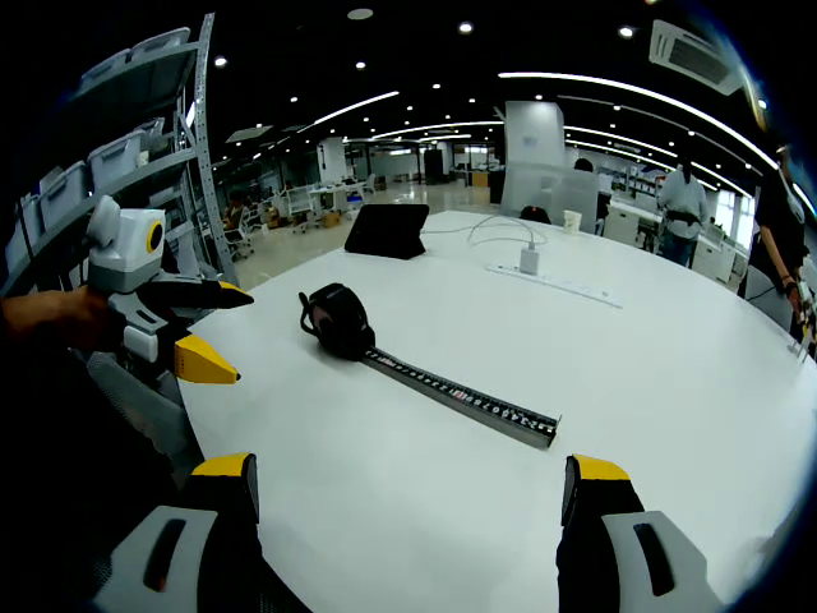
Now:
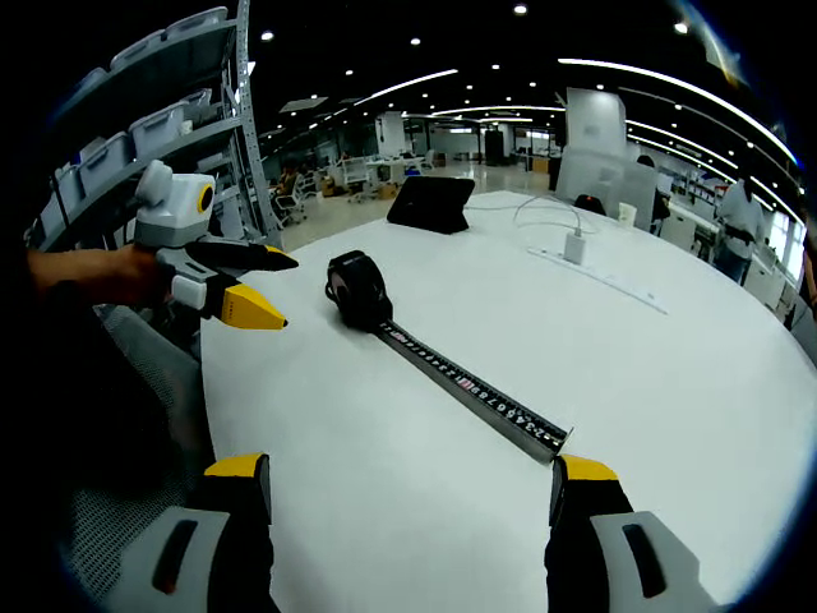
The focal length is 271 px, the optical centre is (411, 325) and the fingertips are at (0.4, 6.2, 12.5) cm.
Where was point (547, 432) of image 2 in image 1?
[540, 422]
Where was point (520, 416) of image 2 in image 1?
[513, 414]
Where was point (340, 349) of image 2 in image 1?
[327, 379]
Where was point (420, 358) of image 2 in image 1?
[411, 378]
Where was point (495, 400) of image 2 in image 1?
[489, 404]
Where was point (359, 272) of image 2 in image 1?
[342, 304]
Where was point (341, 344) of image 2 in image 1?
[328, 374]
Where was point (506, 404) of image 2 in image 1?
[499, 406]
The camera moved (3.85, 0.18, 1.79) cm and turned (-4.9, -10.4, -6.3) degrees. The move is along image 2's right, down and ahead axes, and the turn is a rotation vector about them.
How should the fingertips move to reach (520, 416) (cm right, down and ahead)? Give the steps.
In image 1: (513, 414)
Lens distortion: small
With the camera's turn undone = (513, 414) rotated by (4.9, 10.4, 6.3) degrees = (560, 409)
Parallax in x = 560 - 520 = 40 px
Pixels from centre = 560 - 411 = 149 px
Depth = (focal length × move right - pixels from centre × move ahead) / parallax = (271 × 3.85 - 149 × 1.79) / 40 = (1043.35 - 266.71) / 40 = 776.64 / 40 = 19.4 cm
Right of the camera ≈ 8.6 cm
Down from the camera ≈ 7.3 cm
Offset = (right, down, depth) - fingertips = (8.6, 7.3, 19.4) - (0.4, 6.2, 12.5) = (8.2, 1.1, 6.9) cm
Between the fingers? no
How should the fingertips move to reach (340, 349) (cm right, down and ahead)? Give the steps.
In image 1: (327, 379)
Lens distortion: small
With the camera's turn undone = (327, 379) rotated by (4.9, 10.4, 6.3) degrees = (375, 347)
Parallax in x = 375 - 340 = 35 px
Pixels from centre = 375 - 411 = -36 px
Depth = (focal length × move right - pixels from centre × move ahead) / parallax = (271 × 3.85 - (-36) × 1.79) / 35 = (1043.35 - (-64.44)) / 35 = 1107.79 / 35 = 31.7 cm
Right of the camera ≈ -8.5 cm
Down from the camera ≈ 2.9 cm
Offset = (right, down, depth) - fingertips = (-8.5, 2.9, 31.7) - (0.4, 6.2, 12.5) = (-8.9, -3.3, 19.2) cm
Between the fingers? no
